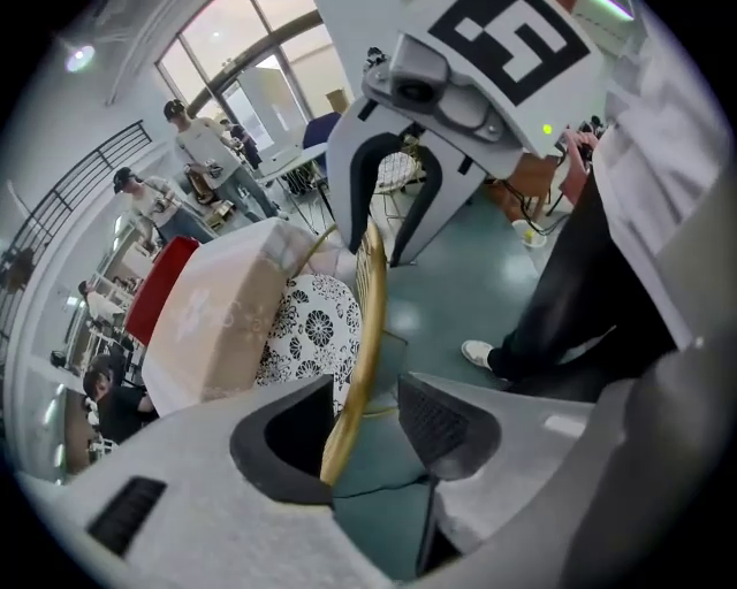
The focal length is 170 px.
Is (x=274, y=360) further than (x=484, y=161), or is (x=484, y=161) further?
(x=274, y=360)

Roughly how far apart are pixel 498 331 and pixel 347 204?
0.913 m

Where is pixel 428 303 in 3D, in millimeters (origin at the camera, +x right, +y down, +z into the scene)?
(329, 72, 909)

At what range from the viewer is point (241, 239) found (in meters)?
0.454

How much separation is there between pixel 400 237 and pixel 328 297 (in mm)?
348

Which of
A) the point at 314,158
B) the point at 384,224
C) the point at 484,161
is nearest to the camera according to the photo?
the point at 484,161

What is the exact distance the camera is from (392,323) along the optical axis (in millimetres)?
920

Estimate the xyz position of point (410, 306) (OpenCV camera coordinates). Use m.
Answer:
(0.232, 0.092, 0.933)

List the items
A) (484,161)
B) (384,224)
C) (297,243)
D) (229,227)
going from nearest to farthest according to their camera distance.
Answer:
(484,161) → (297,243) → (384,224) → (229,227)

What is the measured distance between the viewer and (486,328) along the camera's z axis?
2.432ft

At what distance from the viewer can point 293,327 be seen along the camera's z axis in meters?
0.469

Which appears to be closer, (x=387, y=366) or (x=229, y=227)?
(x=387, y=366)

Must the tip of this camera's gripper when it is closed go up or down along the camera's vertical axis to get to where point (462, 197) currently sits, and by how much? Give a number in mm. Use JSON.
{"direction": "up", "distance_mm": 116}

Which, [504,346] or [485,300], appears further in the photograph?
[485,300]

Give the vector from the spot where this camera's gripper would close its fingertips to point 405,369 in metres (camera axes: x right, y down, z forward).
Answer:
(0.172, 0.331, 0.668)

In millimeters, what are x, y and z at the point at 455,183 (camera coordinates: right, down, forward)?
(57, -70, 96)

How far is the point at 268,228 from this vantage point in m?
0.422

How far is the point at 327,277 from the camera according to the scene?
18.26 inches

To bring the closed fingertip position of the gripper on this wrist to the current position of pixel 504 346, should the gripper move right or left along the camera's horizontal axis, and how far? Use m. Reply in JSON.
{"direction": "right", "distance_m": 0.528}

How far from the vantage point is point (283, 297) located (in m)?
0.503

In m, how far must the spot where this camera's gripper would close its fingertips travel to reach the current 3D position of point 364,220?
0.108

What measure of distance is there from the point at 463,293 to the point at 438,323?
221 mm

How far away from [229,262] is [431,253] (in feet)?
3.411

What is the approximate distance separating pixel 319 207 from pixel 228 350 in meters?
1.864

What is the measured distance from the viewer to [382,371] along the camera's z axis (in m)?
0.811

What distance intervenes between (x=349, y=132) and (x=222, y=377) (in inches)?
17.02

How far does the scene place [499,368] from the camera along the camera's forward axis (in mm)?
530
